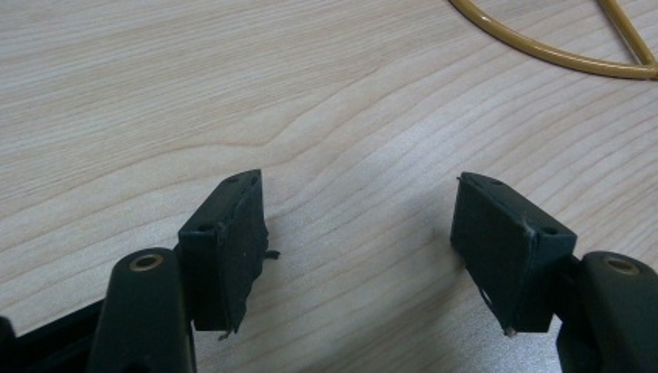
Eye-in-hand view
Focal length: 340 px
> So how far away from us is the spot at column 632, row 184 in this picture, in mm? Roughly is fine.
I'd say 156 mm.
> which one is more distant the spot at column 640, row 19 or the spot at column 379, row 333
The spot at column 640, row 19 is the more distant one.
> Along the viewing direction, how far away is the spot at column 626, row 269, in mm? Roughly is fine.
Estimated at 66 mm.
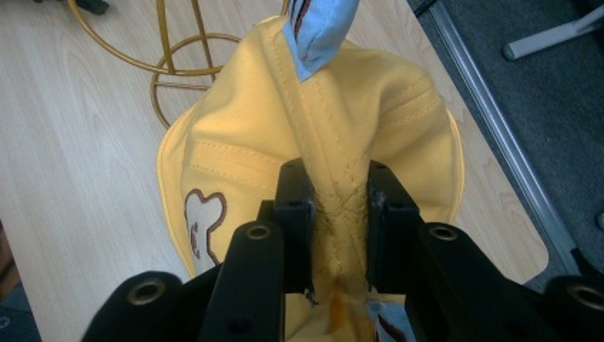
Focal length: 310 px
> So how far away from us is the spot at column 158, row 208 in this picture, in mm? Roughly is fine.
I'd say 365 mm.
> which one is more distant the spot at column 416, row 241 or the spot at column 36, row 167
The spot at column 36, row 167 is the more distant one.
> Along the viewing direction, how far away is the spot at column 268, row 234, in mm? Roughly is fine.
Estimated at 71 mm.
